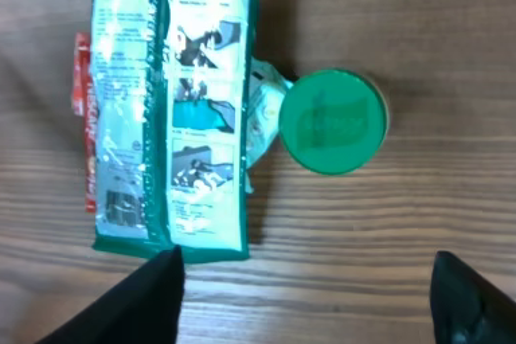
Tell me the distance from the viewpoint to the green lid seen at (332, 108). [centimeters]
26.8 cm
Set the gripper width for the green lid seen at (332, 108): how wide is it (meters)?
0.067 m
